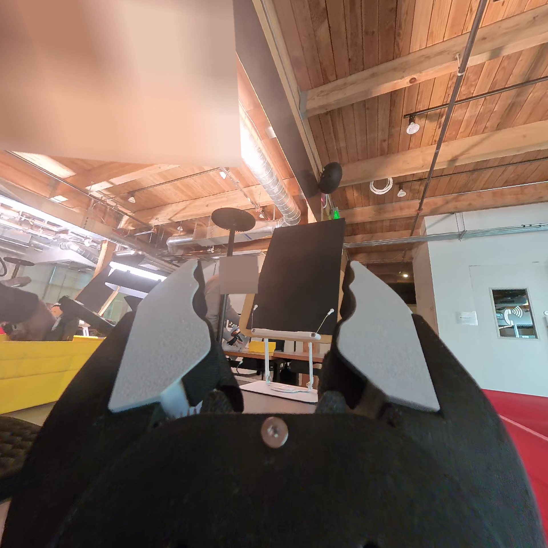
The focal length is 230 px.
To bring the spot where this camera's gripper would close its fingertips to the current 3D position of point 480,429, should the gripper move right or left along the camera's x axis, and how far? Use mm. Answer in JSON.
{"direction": "right", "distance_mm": 49}

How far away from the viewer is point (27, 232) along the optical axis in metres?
4.891

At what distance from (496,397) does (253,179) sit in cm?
410.0

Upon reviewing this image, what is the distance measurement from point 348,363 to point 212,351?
0.138ft

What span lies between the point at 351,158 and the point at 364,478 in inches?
153.23

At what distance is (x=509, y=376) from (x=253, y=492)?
522.5 cm

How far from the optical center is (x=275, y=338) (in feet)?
2.226

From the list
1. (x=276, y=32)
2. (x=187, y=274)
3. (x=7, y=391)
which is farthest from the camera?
(x=276, y=32)

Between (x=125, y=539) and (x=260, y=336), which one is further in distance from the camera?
(x=260, y=336)

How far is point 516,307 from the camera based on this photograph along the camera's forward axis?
12.146ft

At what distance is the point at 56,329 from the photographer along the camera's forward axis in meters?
0.494

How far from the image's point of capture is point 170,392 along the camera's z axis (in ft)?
0.201

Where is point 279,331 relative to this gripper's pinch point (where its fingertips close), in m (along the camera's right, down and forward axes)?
(0.017, 0.178, 0.531)

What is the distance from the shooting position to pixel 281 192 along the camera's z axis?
9.761ft

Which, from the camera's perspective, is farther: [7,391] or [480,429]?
[7,391]

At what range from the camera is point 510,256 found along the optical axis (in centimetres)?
390.1

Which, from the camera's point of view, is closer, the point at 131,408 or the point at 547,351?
the point at 131,408

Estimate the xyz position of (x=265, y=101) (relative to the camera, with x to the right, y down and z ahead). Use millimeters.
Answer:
(-62, -1191, 1587)

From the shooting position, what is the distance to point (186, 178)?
4022 mm

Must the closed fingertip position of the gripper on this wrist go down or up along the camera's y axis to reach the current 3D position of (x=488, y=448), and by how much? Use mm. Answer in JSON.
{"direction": "down", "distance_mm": 47}

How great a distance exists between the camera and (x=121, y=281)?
2.999ft

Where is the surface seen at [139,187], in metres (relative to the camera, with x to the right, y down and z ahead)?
(-2.550, -1.650, 4.366)

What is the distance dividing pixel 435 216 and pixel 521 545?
18.339 feet

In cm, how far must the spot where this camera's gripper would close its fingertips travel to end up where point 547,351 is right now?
534.7

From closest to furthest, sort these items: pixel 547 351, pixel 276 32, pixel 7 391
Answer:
pixel 7 391 < pixel 276 32 < pixel 547 351

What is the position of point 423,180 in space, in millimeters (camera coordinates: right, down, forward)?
(2391, -1495, 3666)

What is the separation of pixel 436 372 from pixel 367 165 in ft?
12.580
